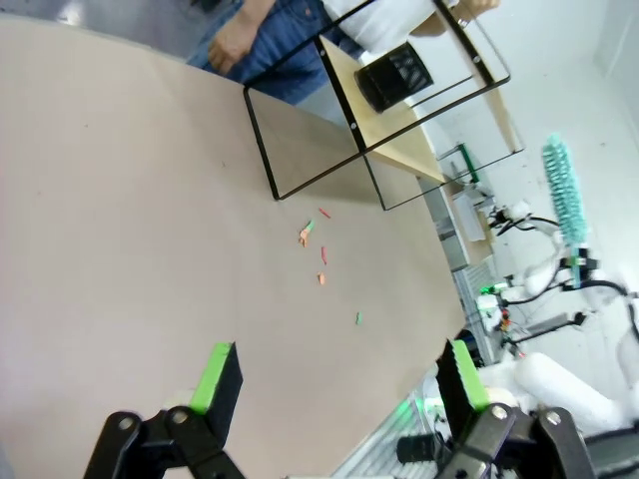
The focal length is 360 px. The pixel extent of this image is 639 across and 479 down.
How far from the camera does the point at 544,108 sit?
2.739 metres

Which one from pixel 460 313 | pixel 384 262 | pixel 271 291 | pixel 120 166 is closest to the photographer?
pixel 120 166

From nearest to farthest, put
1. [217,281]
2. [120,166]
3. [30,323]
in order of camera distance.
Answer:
[30,323] < [120,166] < [217,281]

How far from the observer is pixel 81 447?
0.692ft

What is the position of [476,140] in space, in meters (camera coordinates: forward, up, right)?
(2.987, 1.081, 1.373)

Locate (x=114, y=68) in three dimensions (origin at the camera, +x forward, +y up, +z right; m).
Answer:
(0.371, 0.251, -0.280)

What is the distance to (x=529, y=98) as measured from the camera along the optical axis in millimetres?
2792

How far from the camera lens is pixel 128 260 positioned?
31.9 cm

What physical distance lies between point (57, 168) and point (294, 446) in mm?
407

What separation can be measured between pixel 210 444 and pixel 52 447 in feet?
0.759

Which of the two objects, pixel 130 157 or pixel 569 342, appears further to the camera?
pixel 569 342

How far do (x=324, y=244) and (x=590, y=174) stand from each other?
10.431 feet

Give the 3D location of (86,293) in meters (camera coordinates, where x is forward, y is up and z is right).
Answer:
(0.270, -0.032, -0.214)

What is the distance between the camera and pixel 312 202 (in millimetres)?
657

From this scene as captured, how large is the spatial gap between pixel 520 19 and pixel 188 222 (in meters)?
2.991

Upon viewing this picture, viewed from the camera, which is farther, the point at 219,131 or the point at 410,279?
the point at 410,279

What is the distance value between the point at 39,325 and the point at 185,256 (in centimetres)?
18.3

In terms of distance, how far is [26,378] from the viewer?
7.75 inches

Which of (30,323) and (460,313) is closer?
(30,323)

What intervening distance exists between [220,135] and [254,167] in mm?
75

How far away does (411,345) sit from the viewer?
779 millimetres

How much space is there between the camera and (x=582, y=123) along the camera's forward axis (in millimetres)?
2585

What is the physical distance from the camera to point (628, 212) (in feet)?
7.920
